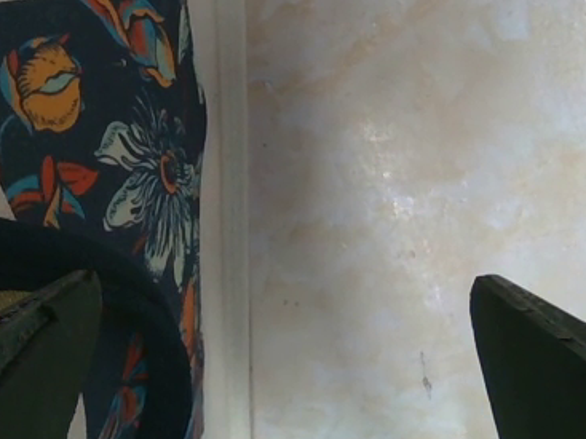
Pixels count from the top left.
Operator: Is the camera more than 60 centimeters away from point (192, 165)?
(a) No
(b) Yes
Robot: (a) No
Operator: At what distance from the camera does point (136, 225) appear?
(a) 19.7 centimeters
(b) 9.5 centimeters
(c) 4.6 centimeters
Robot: (a) 19.7 centimeters
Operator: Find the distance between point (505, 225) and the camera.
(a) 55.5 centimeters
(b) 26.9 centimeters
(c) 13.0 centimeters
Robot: (b) 26.9 centimeters
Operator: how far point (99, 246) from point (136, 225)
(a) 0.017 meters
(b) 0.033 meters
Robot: (b) 0.033 meters
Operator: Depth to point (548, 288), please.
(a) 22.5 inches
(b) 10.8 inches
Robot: (b) 10.8 inches
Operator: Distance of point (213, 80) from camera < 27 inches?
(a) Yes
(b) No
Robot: (a) Yes
